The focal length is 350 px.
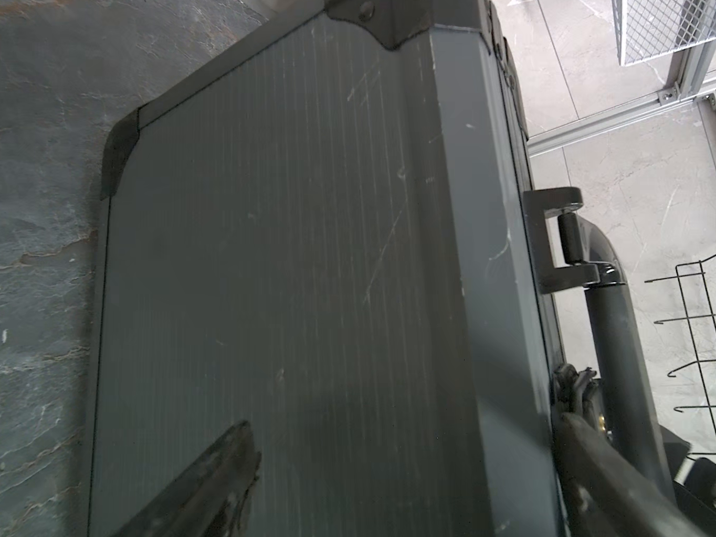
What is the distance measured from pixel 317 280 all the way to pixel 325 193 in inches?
1.02

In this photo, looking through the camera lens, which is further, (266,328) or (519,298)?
(266,328)

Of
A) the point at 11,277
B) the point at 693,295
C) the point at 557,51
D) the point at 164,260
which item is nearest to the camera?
the point at 164,260

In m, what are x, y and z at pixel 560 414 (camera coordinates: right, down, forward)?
(0.052, 0.035, 0.087)

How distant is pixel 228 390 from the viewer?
0.434 ft

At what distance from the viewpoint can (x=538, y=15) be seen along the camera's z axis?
1.332 ft

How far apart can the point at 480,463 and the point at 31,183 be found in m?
0.24

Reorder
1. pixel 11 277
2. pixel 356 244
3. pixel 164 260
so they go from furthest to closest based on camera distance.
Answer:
pixel 11 277, pixel 164 260, pixel 356 244

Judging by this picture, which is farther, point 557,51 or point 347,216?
point 557,51

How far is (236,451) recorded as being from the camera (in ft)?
0.30

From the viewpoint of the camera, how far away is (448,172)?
3.49 inches

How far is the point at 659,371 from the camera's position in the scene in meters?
0.63

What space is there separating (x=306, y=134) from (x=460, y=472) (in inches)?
4.13

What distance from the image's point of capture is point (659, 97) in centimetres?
58.6

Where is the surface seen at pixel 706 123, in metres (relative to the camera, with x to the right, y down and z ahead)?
(0.651, -0.252, 0.564)

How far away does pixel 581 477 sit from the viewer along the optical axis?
7.4 cm

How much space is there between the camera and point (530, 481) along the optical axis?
0.08m

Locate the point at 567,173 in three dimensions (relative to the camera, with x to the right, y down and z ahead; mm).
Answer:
(469, -199, 724)

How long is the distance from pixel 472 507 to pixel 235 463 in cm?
5.6

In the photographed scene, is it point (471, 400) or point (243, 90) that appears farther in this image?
point (243, 90)

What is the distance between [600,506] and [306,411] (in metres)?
0.08

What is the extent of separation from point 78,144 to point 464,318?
23.9 centimetres

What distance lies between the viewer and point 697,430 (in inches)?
23.30
